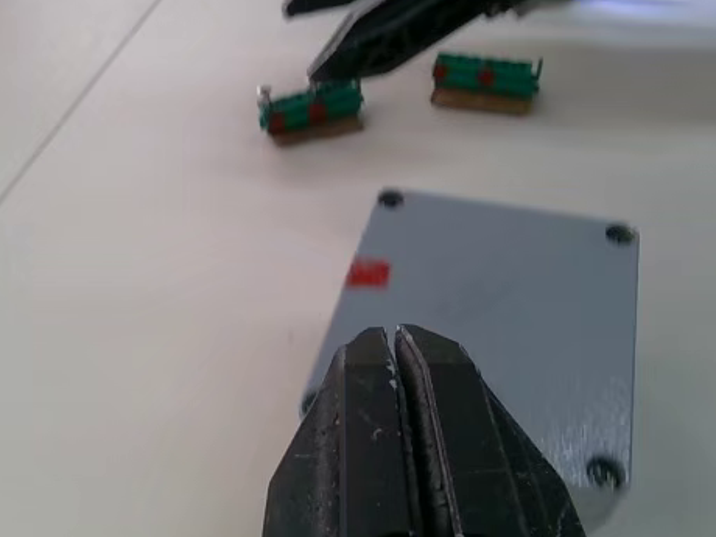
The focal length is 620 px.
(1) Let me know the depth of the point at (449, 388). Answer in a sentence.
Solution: The distance from the camera to the point at (449, 388) is 7.2 centimetres.
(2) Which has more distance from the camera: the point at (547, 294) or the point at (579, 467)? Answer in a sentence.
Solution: Comparing the point at (547, 294) and the point at (579, 467), the more distant object is the point at (547, 294).
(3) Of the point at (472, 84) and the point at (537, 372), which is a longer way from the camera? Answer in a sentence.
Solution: Of the point at (472, 84) and the point at (537, 372), the one farther from the camera is the point at (472, 84).
